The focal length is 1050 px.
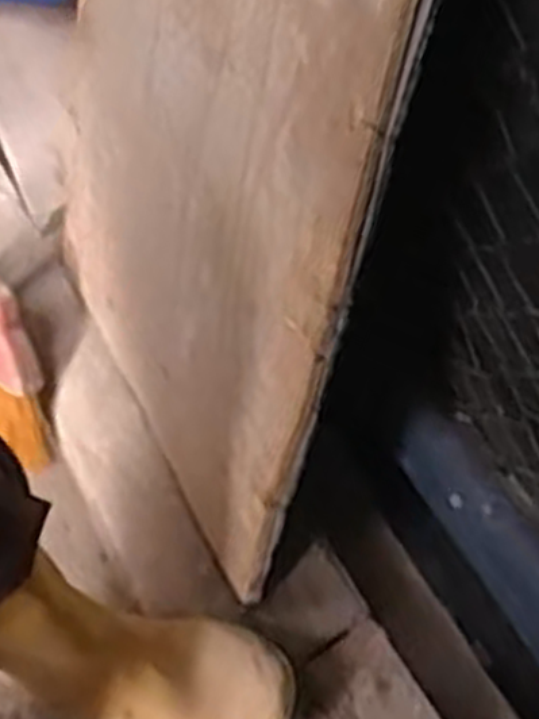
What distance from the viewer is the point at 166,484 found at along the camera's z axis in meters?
1.115

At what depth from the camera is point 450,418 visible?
101.5cm

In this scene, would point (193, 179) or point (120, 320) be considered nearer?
point (193, 179)

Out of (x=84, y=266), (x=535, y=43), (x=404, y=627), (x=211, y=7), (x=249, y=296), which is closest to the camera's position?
(x=535, y=43)

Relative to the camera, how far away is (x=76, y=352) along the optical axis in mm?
1226

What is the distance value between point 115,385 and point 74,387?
6.9cm

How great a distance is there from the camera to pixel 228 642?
971 mm

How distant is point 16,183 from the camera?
1380mm

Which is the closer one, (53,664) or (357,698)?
(53,664)

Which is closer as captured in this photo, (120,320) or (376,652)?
(376,652)

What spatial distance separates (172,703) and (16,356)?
1.356 feet

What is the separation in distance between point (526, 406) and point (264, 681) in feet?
1.068

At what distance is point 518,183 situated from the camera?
2.226 feet

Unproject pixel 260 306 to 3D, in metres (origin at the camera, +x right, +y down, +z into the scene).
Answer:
(-0.007, -0.042, 0.814)

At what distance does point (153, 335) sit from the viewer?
1068mm

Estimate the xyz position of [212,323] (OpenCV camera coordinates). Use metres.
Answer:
(-0.048, -0.032, 0.908)

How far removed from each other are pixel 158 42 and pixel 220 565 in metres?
0.497

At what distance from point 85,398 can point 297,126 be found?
60.5 cm

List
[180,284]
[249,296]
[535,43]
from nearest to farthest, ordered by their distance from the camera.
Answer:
[535,43]
[249,296]
[180,284]

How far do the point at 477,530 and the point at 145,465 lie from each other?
0.359 m

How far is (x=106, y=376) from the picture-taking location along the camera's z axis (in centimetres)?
118.8

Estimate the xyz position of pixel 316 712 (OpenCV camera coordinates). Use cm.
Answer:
(4.5, 30.8, 98.4)

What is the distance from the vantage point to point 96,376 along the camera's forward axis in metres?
1.201
